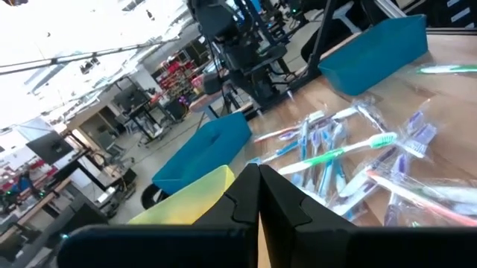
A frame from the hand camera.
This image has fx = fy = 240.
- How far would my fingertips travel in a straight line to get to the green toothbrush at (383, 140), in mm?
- 274 mm
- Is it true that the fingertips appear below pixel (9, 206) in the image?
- No
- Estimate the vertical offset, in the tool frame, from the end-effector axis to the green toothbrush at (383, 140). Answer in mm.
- Down 58 mm
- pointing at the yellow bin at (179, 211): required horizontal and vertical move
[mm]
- Left 134 mm and down 257 mm
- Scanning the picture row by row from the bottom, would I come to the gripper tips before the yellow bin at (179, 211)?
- No
